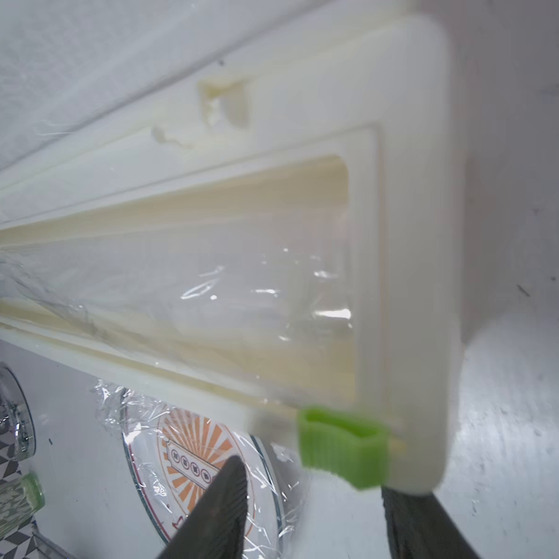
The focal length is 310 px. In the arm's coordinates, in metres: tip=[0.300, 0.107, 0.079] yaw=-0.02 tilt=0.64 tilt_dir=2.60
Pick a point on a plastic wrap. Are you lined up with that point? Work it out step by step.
Plastic wrap: pixel (177, 443)
Spot straight below the gripper: (295, 465)
Gap right in the image ~ -0.149 m
Gap up in the image ~ -0.092 m (measured in the arm's xy plane; from this camera angle, the point appears above the landing spot)
Image right, in the arm's axes = (cos(yaw), sin(yaw)) = (cos(-0.02), sin(-0.02)) = (1.000, -0.020)
Image up, in the arm's axes = (-sin(yaw), cos(yaw)) = (0.020, 1.000)
Move = gap right * image right + gap up * image up = -0.149 * (1.000, -0.020) + (-0.092) * (0.020, 1.000) = (-0.151, -0.089) m
Goal = tip + move = (0.300, 0.107) + (-0.151, -0.089) = (0.149, 0.018) m
Distance to move = sqrt((-0.151)**2 + (-0.089)**2) = 0.175 m
Lined up (within 0.02 m)? 0.175 >= 0.02, so no
